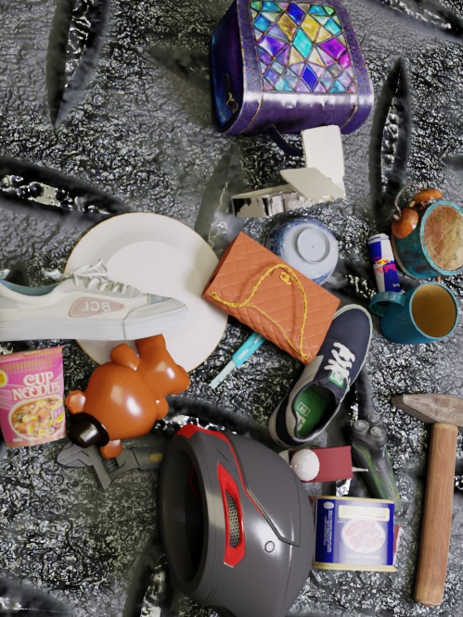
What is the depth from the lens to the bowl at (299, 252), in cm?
122.2
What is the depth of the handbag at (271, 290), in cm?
116.0
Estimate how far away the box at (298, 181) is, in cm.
114.6
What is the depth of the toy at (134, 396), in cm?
104.7
